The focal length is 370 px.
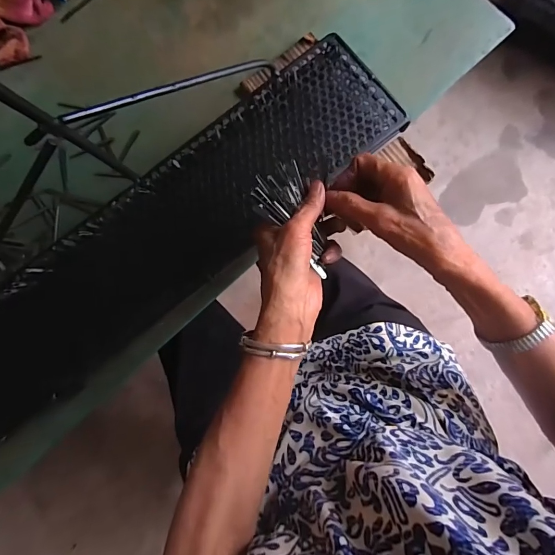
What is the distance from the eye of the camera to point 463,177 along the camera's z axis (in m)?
1.082

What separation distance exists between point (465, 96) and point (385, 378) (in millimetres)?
971

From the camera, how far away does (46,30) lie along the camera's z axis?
48.1 centimetres

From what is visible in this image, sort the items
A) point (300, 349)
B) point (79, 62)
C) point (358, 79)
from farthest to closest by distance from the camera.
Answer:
point (79, 62), point (358, 79), point (300, 349)

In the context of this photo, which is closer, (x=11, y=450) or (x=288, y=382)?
(x=288, y=382)

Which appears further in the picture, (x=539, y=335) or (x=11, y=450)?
(x=11, y=450)

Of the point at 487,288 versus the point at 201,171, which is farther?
the point at 201,171

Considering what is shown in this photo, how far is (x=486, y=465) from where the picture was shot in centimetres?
28.9

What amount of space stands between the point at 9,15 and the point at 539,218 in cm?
131.3

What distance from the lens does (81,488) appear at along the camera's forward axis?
1.034m

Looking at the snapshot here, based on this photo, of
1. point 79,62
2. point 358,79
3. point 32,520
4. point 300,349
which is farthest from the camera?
point 32,520

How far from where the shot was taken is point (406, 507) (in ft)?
0.810

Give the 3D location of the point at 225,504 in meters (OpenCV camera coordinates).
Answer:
(-0.042, 0.178, 0.318)

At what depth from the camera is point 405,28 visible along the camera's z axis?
0.473m

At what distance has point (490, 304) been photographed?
325 millimetres

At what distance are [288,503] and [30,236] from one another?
17.52 inches

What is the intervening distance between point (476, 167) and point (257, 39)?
34.37 inches

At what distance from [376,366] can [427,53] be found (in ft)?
1.417

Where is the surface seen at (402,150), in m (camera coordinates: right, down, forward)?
(0.163, -0.170, 0.468)

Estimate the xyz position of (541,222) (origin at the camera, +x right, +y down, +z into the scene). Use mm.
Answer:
(769, -171, 1078)

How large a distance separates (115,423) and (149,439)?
0.107 m

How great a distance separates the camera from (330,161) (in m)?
0.411

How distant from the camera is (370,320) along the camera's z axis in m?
0.503
